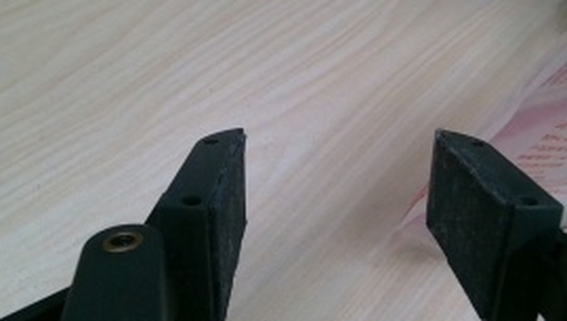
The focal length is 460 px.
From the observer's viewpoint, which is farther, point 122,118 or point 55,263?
point 122,118

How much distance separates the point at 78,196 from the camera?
208 millimetres

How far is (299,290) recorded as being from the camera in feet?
0.641

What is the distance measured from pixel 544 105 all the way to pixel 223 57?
0.182 meters

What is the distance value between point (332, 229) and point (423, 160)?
6.7 centimetres

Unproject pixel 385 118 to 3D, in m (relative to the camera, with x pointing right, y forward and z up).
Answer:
(0.057, 0.253, 0.023)

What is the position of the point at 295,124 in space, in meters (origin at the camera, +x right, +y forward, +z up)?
(0.006, 0.243, 0.019)

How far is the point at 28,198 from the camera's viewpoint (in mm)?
204

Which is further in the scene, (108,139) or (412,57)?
(412,57)

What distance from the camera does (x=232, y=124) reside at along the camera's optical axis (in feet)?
0.783

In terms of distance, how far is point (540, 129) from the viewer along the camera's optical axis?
5.00 inches

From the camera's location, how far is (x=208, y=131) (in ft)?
0.769

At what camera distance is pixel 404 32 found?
0.295 meters

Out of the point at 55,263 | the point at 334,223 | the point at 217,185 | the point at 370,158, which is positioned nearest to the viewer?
the point at 217,185

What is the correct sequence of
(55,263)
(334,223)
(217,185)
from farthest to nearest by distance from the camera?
(334,223)
(55,263)
(217,185)

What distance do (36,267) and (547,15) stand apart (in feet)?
1.174

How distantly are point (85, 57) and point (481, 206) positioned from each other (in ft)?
0.754

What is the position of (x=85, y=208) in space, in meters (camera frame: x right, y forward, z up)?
(-0.087, 0.205, -0.021)

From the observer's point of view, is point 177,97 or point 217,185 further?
point 177,97

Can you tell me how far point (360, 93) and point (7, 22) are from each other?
0.199m

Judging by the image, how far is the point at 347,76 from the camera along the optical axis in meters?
0.268

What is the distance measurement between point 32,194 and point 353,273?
146 millimetres

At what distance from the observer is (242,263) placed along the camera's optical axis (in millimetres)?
199
